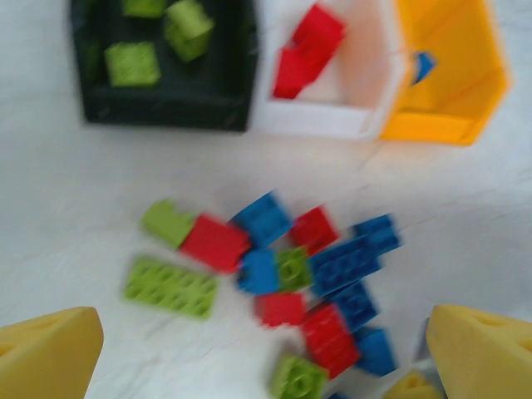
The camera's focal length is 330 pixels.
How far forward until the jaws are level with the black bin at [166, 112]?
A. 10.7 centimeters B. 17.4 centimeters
B
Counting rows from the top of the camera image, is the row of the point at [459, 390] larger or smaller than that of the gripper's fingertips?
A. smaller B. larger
B
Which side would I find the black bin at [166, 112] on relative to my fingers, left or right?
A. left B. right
A
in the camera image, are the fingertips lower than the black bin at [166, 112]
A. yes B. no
A
